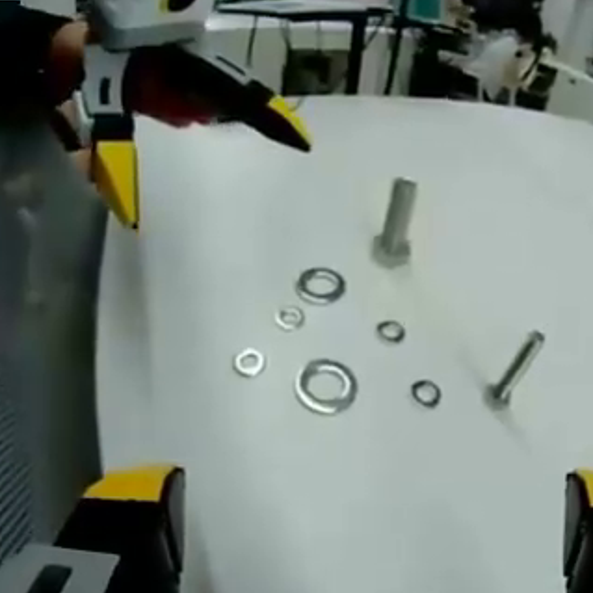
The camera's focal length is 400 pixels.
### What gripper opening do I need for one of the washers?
34 mm.

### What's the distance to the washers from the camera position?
225 mm.

